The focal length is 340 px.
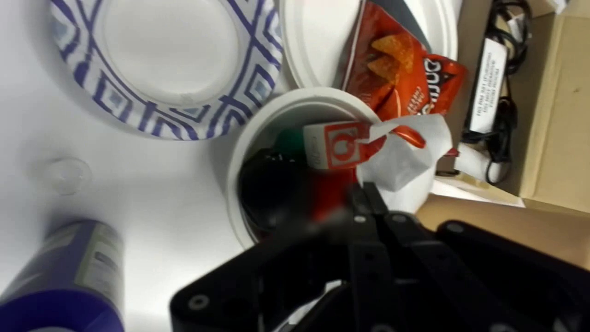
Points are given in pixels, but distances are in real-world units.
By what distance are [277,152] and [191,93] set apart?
0.095 meters

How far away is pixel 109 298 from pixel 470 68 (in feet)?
1.278

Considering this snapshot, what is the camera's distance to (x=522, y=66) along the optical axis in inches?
17.60

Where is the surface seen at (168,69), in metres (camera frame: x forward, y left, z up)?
(0.259, 0.099, 0.075)

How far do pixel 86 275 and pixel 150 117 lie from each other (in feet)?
0.381

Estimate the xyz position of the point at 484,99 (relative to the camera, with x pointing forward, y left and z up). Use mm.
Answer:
(381, -210, 76)

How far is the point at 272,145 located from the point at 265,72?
6.1 cm

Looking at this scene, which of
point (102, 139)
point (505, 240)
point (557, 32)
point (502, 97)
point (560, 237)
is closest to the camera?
point (505, 240)

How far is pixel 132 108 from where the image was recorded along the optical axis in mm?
223

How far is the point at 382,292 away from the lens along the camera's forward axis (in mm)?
82

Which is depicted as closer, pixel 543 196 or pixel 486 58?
pixel 486 58

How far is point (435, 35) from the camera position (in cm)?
38.1

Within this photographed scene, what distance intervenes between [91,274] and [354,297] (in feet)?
0.408

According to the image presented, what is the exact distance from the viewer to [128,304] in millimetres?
259

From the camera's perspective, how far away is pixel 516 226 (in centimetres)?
22.6

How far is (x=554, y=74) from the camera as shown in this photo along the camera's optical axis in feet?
1.384

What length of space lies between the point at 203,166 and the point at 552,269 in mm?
236

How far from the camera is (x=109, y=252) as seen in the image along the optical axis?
189 millimetres

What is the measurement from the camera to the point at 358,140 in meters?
0.225

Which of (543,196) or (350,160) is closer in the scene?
(350,160)

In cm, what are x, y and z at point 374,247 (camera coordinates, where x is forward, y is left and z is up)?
(10.2, -2.3, -2.4)

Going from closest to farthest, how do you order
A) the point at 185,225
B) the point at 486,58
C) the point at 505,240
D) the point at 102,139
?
the point at 505,240 < the point at 102,139 < the point at 185,225 < the point at 486,58

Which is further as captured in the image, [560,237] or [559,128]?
[559,128]
